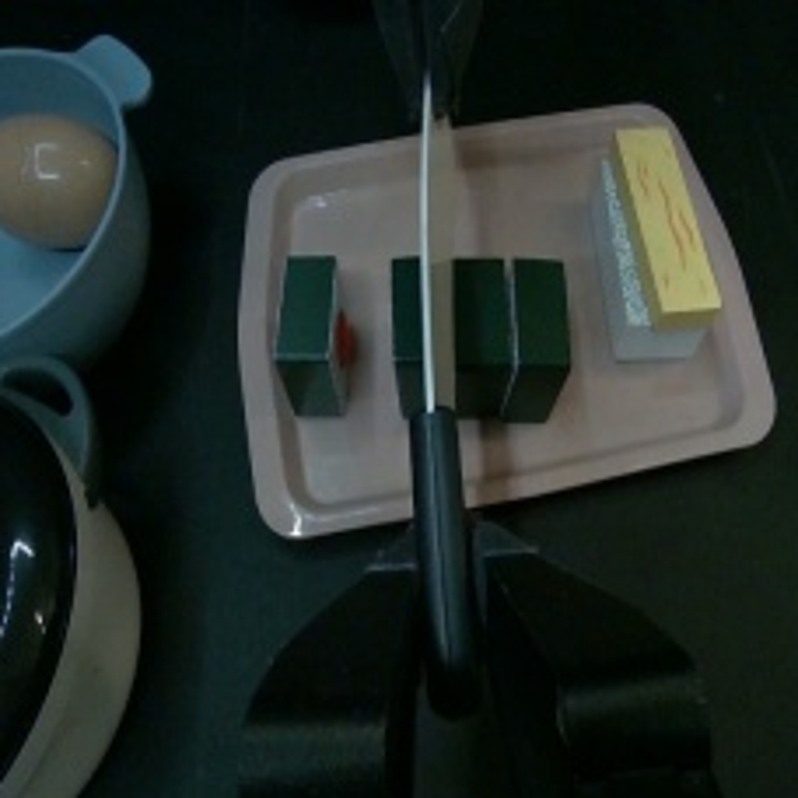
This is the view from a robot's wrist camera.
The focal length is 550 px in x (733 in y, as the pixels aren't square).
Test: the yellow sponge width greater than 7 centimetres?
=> No
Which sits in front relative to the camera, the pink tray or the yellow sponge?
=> yellow sponge
